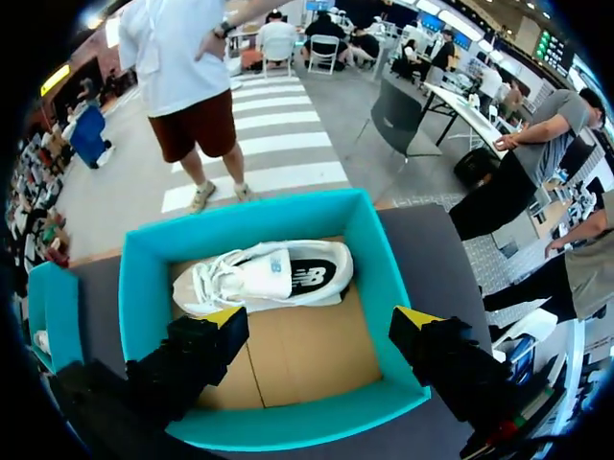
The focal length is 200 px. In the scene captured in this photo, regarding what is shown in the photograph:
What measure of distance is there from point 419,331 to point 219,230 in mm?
276

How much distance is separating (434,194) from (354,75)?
2879 millimetres

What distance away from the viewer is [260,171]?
1.441 meters

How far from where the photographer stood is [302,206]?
10.73 inches

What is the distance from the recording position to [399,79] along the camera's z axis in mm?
3182

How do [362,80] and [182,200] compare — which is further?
[362,80]

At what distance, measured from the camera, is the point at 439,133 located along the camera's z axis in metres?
2.159

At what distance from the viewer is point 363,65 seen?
3.283m

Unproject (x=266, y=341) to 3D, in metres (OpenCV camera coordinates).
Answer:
(-0.088, 0.173, 0.290)

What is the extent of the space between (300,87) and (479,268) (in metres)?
2.987

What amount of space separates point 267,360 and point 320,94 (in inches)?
110.83

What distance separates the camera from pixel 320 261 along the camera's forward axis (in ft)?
1.034

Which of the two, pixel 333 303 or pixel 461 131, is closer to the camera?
pixel 333 303

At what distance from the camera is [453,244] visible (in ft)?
1.406

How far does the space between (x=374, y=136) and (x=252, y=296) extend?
2.029 meters

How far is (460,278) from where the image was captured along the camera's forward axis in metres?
0.390

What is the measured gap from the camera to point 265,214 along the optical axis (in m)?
0.266

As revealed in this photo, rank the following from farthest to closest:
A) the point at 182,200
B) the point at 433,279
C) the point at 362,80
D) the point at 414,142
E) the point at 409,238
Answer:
the point at 362,80
the point at 182,200
the point at 414,142
the point at 409,238
the point at 433,279

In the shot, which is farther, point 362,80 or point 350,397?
point 362,80

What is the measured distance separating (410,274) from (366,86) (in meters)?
3.359

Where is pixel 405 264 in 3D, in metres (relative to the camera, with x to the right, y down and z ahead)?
(0.177, 0.059, 0.393)

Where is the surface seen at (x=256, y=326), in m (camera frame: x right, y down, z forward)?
(-0.105, 0.150, 0.299)

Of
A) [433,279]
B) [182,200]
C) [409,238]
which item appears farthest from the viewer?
[182,200]
